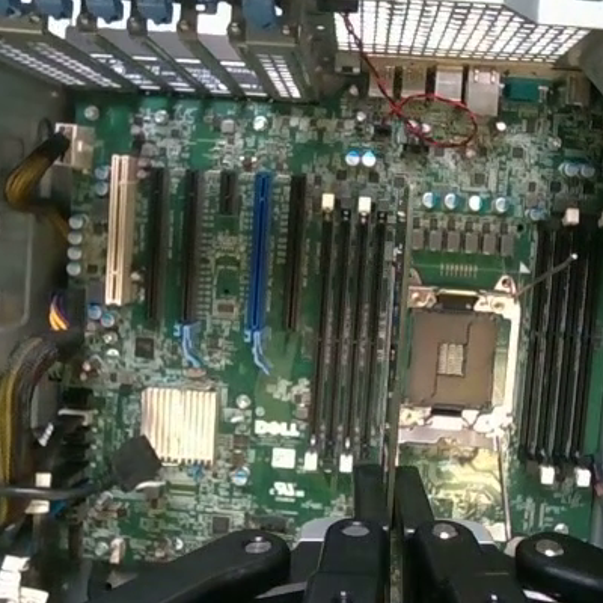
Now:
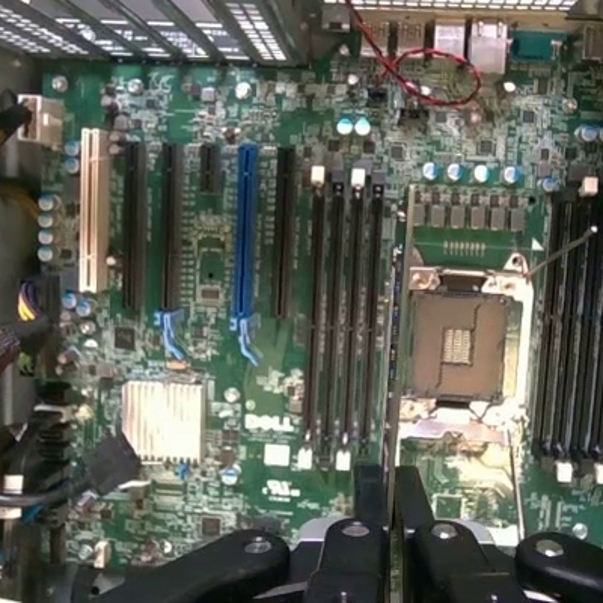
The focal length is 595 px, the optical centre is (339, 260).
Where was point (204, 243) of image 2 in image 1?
[221, 261]
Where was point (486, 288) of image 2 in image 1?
[478, 307]
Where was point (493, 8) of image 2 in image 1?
[488, 58]
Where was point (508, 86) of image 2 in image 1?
[500, 126]
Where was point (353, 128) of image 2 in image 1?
[360, 160]
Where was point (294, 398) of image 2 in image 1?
[301, 405]
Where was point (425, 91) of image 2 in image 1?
[426, 128]
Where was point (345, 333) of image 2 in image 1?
[349, 346]
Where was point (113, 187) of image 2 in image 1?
[138, 208]
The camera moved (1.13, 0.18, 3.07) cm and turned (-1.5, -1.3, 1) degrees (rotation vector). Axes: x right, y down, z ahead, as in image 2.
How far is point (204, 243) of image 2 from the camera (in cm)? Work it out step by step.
In image 1: (221, 261)
Lens distortion: small
Without the rotation = (221, 261) rotated by (1.5, 1.3, -1) degrees = (235, 247)
Parallax in x = 235 - 204 = 31 px
Pixels from centre = 235 - 339 = -104 px
Depth = (focal length × move right - pixels from centre × move ahead) / parallax = (595 × 1.13 - (-104) × 3.07) / 31 = (672.35 - (-319.28)) / 31 = 991.63 / 31 = 32.0 cm
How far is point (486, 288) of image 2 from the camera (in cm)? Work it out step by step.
In image 1: (478, 307)
Lens distortion: small
Without the rotation = (478, 307) rotated by (1.5, 1.3, -1) degrees = (493, 289)
Parallax in x = 493 - 486 = 7 px, too small to triangulate
Depth ≈ 31.7 cm
